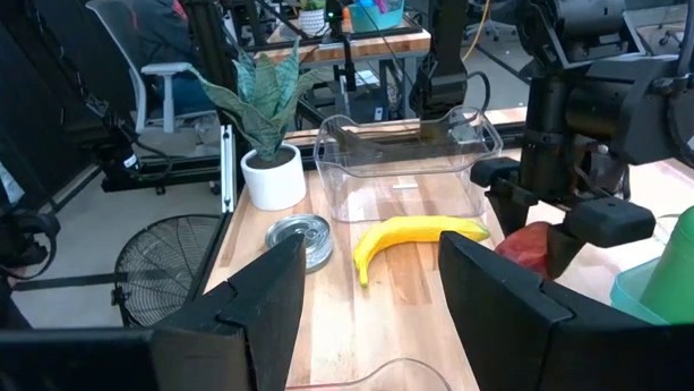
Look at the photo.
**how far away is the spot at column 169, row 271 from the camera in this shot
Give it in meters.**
1.151 m from the camera.

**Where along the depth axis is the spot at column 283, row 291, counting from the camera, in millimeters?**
About 80 mm.

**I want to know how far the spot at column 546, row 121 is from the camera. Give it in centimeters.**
Roughly 33.2 cm.

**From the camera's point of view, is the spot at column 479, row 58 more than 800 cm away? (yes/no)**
No

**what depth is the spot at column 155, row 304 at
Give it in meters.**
Close to 1.204 m.

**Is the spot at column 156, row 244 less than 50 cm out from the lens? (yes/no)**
No

